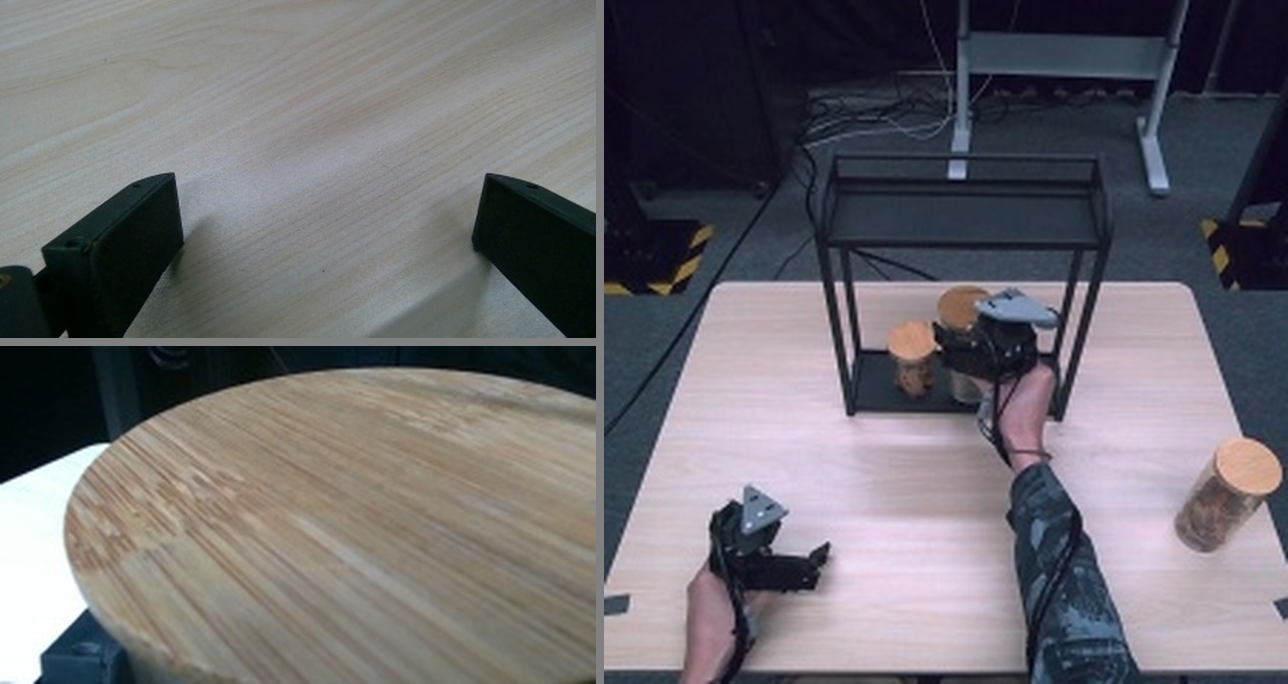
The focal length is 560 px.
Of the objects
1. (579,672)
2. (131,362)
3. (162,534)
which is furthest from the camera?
(131,362)

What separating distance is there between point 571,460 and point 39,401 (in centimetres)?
134.9

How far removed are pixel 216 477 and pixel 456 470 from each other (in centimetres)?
3.3

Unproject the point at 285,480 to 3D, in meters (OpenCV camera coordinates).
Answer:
(-0.002, -0.005, 0.076)

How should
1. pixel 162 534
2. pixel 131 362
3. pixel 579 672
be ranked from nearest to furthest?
pixel 579 672, pixel 162 534, pixel 131 362

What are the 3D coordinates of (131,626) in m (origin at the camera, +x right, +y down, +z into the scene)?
(-0.016, 0.011, 0.054)

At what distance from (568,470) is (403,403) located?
0.03 metres

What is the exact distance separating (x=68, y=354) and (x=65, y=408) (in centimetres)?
12.0

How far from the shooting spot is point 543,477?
0.07 metres

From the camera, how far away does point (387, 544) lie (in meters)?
0.06

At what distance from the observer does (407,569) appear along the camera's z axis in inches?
2.31

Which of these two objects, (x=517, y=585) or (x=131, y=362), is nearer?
(x=517, y=585)

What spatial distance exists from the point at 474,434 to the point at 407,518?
0.083 ft

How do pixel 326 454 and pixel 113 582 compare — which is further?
pixel 326 454

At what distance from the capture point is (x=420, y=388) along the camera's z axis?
104 mm

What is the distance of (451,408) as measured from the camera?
9.3cm

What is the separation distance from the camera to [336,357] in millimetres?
1575

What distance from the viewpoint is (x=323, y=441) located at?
0.279 ft

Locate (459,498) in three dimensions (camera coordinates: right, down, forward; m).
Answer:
(0.020, -0.002, 0.069)

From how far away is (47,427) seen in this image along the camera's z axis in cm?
129.5

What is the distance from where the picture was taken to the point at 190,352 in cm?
152.9
